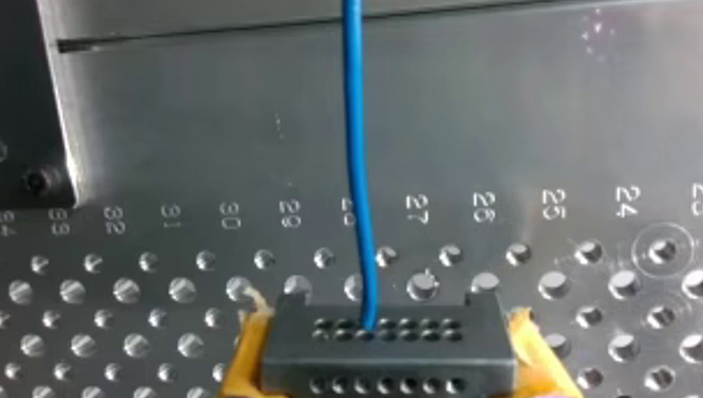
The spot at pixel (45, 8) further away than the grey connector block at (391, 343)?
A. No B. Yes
B

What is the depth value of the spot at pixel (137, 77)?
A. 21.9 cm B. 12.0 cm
A

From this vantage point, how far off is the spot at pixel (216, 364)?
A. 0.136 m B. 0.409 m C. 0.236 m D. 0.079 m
C

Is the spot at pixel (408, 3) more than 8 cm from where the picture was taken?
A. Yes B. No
A

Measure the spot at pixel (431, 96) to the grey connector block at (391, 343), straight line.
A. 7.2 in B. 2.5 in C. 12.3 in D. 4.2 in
D

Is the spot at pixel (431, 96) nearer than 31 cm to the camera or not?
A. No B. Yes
B

